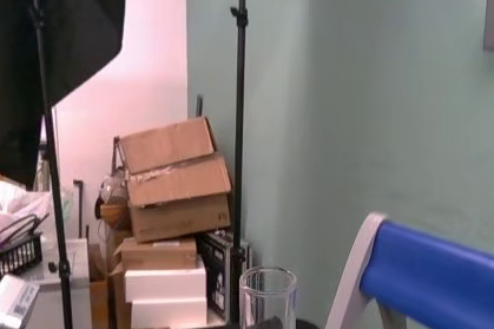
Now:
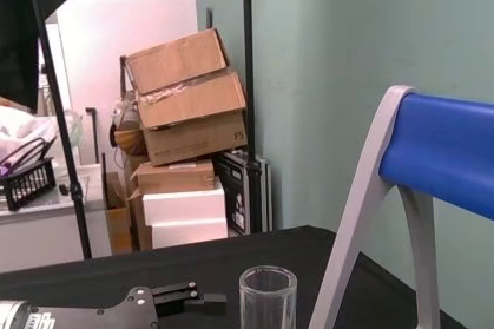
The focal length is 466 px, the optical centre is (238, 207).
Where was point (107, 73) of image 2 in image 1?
[98, 148]
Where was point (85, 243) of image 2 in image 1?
[68, 320]
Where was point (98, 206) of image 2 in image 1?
[83, 284]
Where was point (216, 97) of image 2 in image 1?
[203, 180]
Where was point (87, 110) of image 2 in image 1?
[75, 182]
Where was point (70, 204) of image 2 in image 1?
[56, 281]
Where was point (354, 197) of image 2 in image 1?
[337, 308]
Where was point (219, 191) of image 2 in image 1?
[201, 270]
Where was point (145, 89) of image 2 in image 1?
[135, 168]
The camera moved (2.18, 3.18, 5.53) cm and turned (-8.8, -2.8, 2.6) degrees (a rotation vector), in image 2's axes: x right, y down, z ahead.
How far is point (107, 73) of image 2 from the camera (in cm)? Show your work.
In image 1: (98, 148)
Lens distortion: small
With the camera's turn undone = (98, 148) rotated by (8.8, 2.8, -2.6) degrees = (114, 81)
Disparity in y = 81 - 73 = 8 px, too small to triangulate
Estimated depth ≈ 250.5 cm
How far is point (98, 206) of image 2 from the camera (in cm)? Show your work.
In image 1: (83, 284)
Lens distortion: small
With the camera's turn undone = (83, 284) rotated by (8.8, 2.8, -2.6) degrees = (112, 217)
Disparity in x = 112 - 98 = 14 px
Pixels from centre = 112 - 238 = -126 px
Depth = (focal length * move right - pixels from centre * move ahead) / disparity = (466 * 2.18 - (-126) * 5.53) / 14 = (1015.88 - (-696.78)) / 14 = 1712.66 / 14 = 122.3 cm
